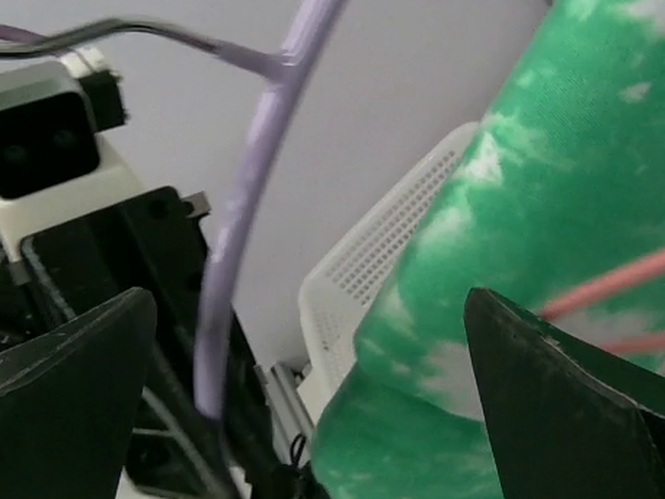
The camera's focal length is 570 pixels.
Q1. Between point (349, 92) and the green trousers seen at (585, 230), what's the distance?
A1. Around 68.3 centimeters.

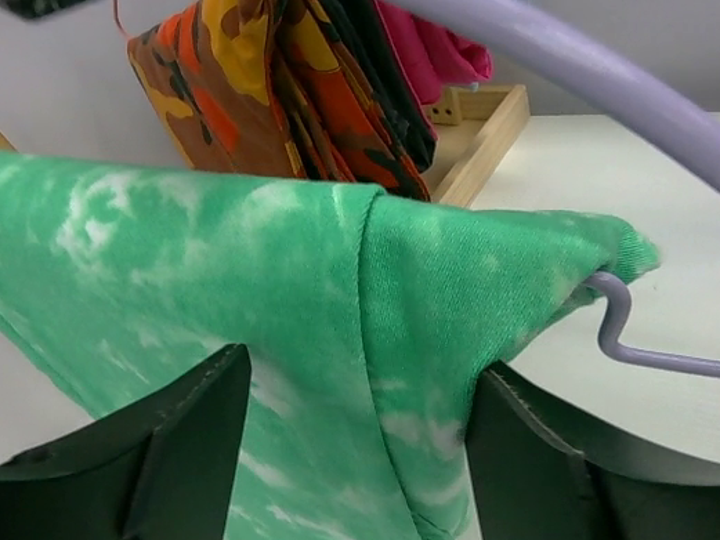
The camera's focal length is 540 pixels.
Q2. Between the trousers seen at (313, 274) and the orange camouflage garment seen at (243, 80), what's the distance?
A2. Around 28.6 centimeters.

